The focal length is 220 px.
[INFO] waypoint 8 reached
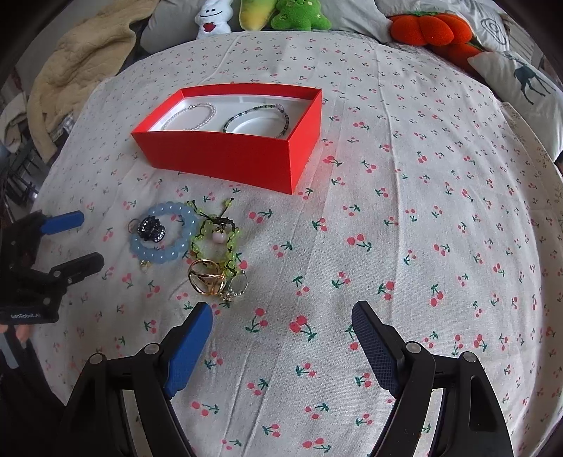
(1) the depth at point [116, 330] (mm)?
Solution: 132 mm
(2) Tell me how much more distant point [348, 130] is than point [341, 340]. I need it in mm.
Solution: 80 mm
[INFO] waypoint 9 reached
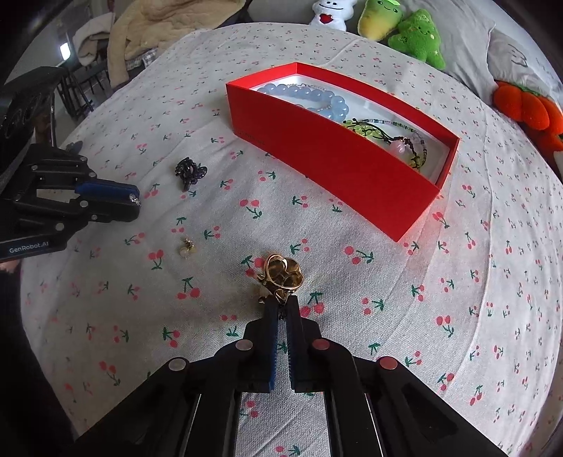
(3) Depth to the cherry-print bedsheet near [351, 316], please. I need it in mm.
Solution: 115 mm
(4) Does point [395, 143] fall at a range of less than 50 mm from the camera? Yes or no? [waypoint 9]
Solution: no
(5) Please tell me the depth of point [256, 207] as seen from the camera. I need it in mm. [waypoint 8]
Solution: 173 mm
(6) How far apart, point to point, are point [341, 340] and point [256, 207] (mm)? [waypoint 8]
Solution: 118 mm
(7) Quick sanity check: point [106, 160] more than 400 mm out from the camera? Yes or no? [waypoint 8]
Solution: no
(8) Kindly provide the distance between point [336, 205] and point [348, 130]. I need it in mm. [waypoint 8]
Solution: 107 mm
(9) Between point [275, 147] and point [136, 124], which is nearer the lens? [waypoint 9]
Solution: point [275, 147]
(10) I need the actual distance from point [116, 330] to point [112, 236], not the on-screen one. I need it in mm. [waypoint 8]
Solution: 100 mm
